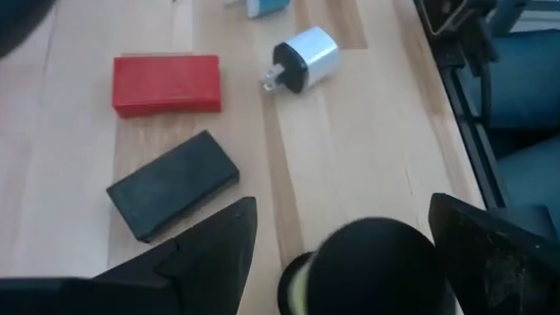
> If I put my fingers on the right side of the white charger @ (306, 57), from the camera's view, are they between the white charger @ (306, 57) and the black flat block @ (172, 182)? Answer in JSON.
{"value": "no"}
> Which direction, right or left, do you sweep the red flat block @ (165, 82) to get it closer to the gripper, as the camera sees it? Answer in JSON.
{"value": "right"}
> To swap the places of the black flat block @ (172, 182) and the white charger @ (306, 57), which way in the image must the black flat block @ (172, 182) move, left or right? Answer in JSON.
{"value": "right"}
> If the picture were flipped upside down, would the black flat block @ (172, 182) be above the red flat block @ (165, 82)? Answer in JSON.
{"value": "yes"}
